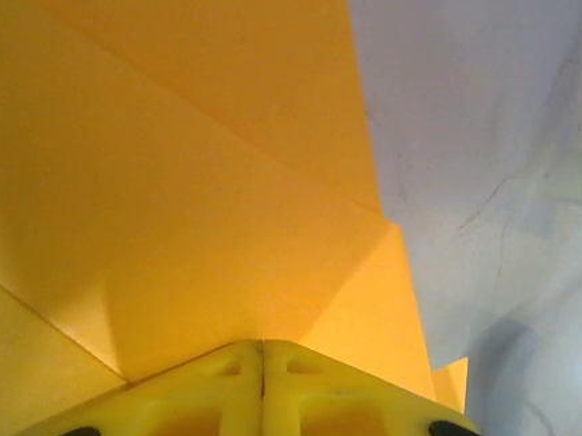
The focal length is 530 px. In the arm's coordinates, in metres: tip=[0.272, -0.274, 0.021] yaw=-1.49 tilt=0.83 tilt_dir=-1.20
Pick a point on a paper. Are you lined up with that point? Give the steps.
Paper: at (160, 159)
Going straight down, the gripper lands at: (248, 359)
Offset right in the picture ≈ -0.018 m
Offset up in the picture ≈ 0.040 m
Picture right, in the arm's axes = (cos(yaw), sin(yaw)) = (cos(-1.49), sin(-1.49)) = (0.081, -0.997)
Picture up, in the arm's axes = (-sin(yaw), cos(yaw)) = (0.997, 0.081)
Move = offset right · picture right + offset up · picture up = -0.018 · (0.081, -0.997) + 0.040 · (0.997, 0.081) = (0.038, 0.021) m
Goal = tip + move = (0.272, -0.274) + (0.038, 0.021) = (0.310, -0.253) m
Length of the move = √(0.038² + 0.021²) = 0.043 m
Lined up (within 0.02 m)? 0.043 ≥ 0.02, so no
